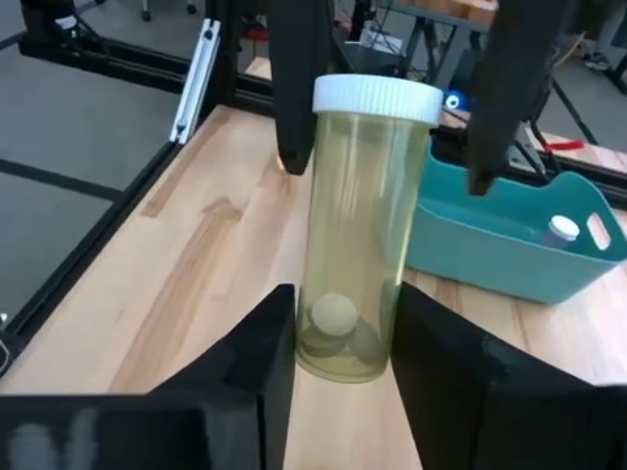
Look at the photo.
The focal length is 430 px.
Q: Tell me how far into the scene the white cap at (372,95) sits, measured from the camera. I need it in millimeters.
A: 79
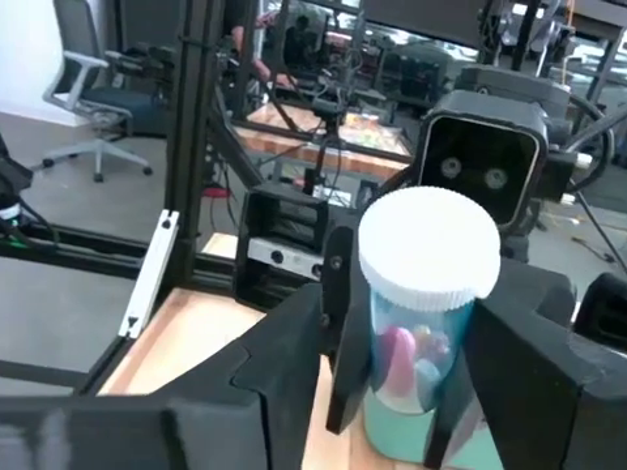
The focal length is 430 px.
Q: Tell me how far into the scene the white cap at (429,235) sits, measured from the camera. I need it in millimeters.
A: 85
